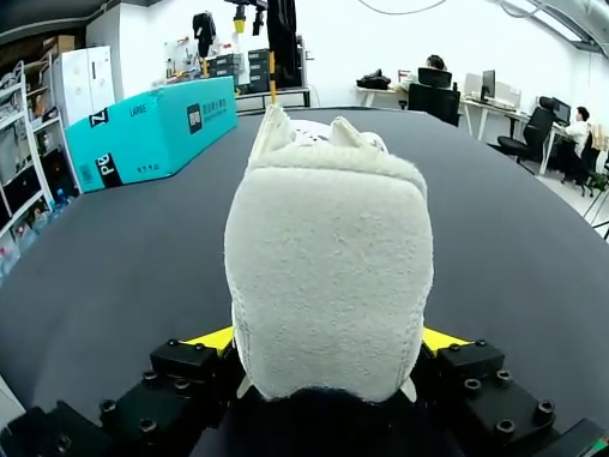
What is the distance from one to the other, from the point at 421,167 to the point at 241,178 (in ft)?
0.904

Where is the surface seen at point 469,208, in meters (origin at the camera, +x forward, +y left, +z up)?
(0.255, -0.195, 0.025)

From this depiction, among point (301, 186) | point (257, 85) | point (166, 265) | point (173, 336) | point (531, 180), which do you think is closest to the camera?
point (301, 186)

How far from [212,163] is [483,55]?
3.796 metres

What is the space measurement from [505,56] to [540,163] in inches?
66.96

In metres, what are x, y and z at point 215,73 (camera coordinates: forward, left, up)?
(2.311, 1.031, 1.704)

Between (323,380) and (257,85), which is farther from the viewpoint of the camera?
(257,85)

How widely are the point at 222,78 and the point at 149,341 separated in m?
0.627

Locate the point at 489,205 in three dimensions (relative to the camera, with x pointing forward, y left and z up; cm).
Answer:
(25.9, -23.4, 3.0)

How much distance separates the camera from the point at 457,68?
234.9cm

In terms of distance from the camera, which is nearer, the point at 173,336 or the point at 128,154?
the point at 173,336

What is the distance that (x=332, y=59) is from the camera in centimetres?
248.4

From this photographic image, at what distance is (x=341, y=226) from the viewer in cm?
5.8

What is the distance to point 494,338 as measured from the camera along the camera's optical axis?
12.0 cm

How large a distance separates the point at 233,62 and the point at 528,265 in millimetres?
2981

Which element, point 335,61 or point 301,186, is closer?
point 301,186

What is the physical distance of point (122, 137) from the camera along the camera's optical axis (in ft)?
1.118

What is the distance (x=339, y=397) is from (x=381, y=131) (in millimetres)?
597

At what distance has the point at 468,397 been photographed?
0.152ft

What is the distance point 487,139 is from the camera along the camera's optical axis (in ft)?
8.904

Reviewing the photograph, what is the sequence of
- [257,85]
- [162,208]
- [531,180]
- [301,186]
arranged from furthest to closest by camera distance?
1. [257,85]
2. [531,180]
3. [162,208]
4. [301,186]

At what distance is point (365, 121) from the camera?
25.40 inches

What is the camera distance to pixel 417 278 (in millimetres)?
58
